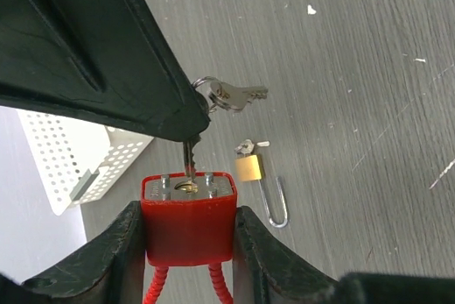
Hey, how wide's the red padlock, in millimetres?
31mm.

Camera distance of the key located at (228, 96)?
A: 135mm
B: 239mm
A

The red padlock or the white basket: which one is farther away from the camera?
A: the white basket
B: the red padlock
A

